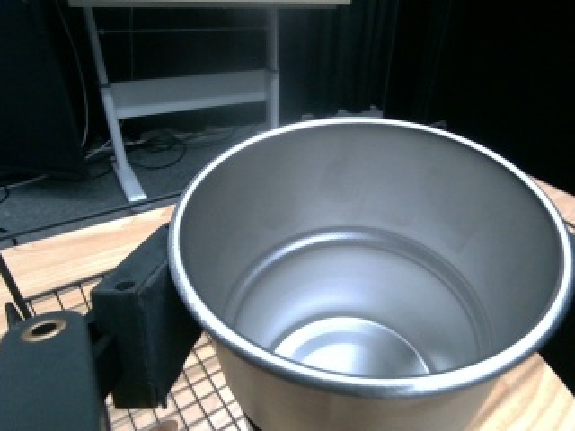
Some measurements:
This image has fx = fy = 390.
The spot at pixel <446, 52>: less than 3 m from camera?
yes
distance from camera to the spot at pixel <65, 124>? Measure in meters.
1.385 m
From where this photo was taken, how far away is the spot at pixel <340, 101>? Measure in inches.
96.7 in
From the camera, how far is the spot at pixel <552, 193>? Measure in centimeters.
49.4 cm
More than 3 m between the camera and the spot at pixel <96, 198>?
no
